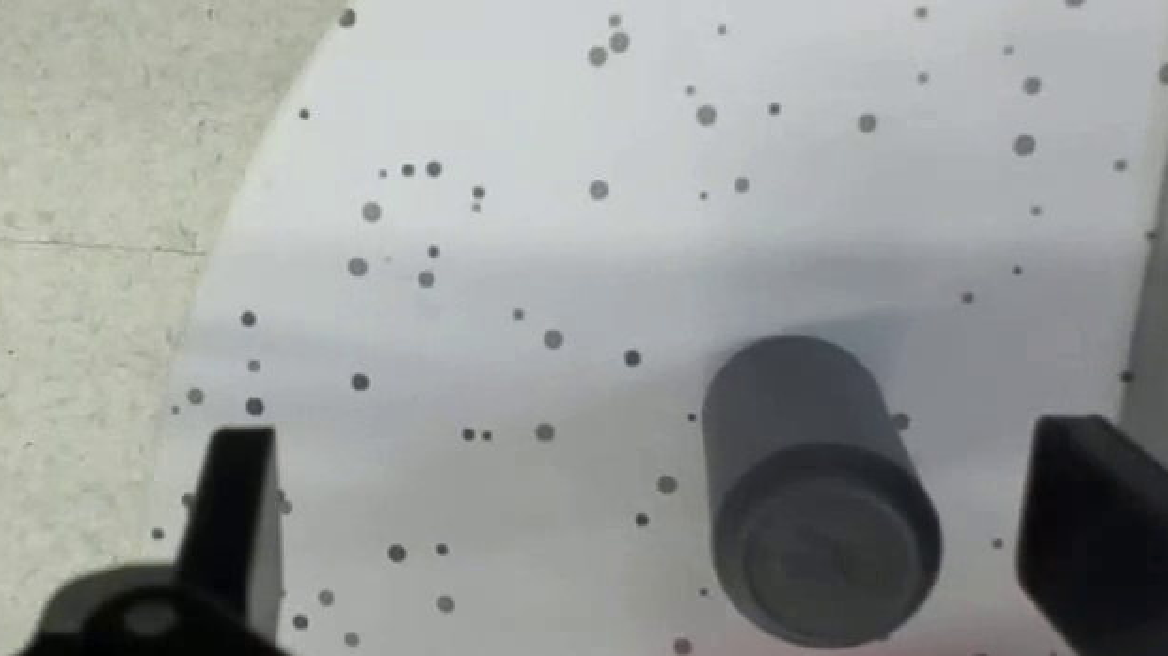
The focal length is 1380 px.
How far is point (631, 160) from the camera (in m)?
0.216
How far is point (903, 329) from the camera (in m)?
0.214
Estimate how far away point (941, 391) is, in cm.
21.5
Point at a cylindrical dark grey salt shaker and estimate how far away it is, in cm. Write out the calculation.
Pixel: (822, 510)
Edge pixels: (710, 499), (920, 483)
Size in pixels = sqrt((920 - 710)^2 + (499 - 483)^2) = 211 px
True size ≈ 2.5 cm
Depth = focal length * true size / size in pixels = 1380 * 2.5 / 211 = 16.4 cm
